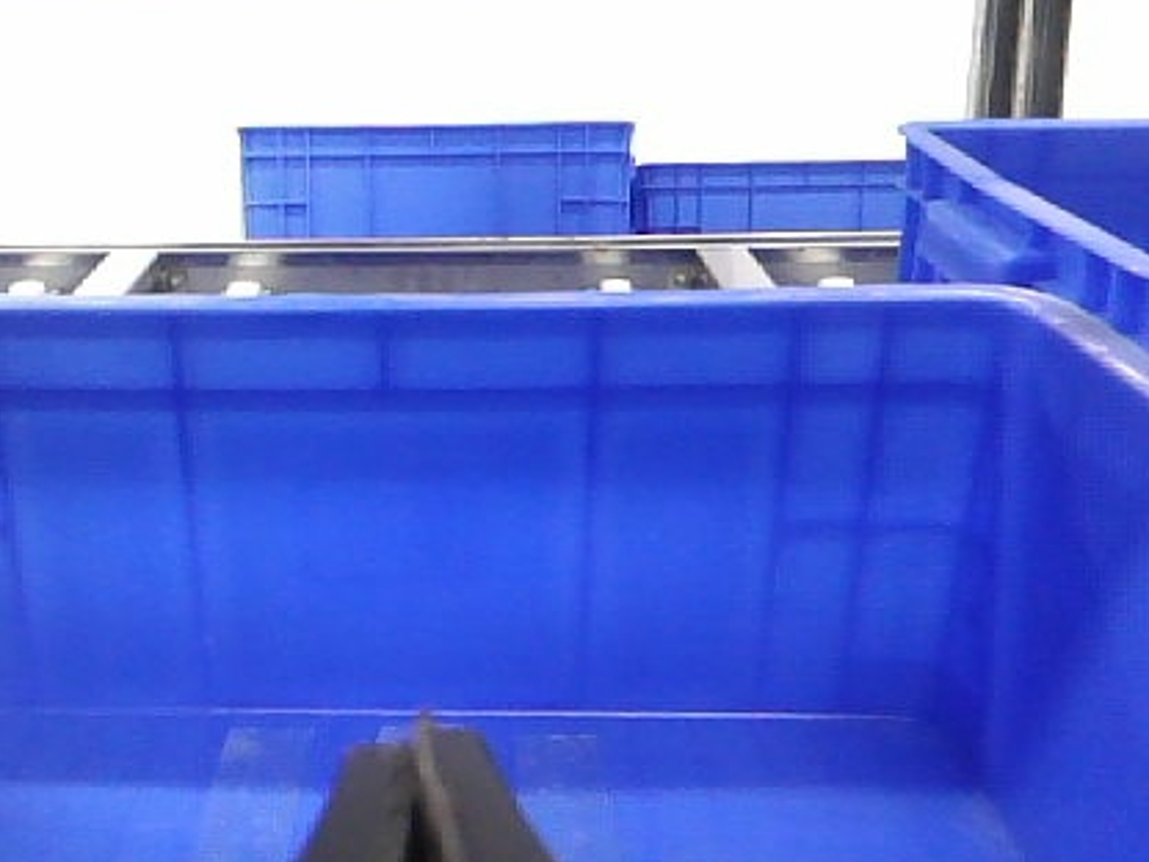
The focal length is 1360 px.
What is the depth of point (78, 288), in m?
1.060
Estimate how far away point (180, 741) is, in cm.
49.6
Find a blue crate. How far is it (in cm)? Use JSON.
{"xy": [512, 180], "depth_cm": 149.0}
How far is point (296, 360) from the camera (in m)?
0.452
